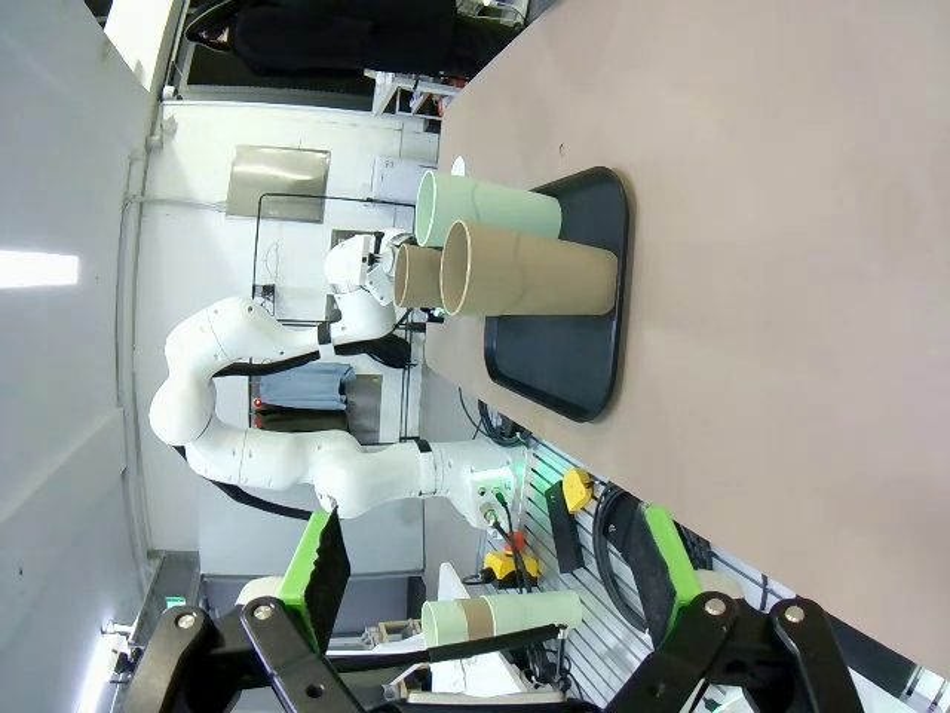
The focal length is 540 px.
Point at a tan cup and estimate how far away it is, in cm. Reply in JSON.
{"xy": [499, 271], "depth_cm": 44.0}
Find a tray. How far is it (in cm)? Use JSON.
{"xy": [552, 360], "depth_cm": 62.5}
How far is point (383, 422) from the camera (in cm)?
435.6
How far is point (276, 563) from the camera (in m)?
4.286
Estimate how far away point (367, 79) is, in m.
3.871
